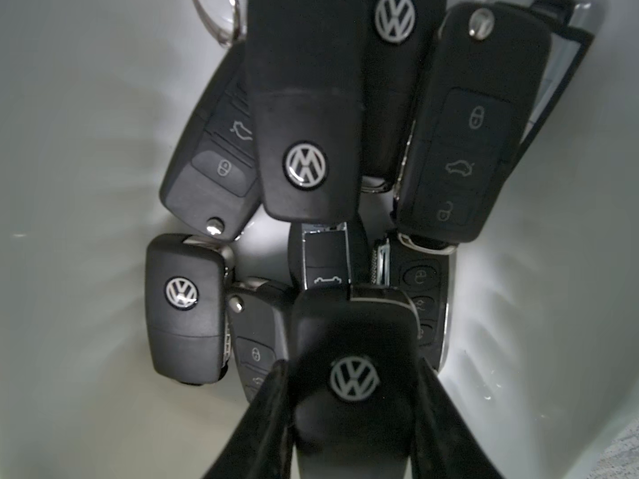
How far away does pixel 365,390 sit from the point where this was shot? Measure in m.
0.083 m
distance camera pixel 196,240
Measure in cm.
13.3 cm
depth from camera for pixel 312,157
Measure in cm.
8.5 cm
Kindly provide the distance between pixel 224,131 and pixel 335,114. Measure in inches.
1.7 in
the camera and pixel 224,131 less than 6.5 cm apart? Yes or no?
no
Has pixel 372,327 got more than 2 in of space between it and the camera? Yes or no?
yes
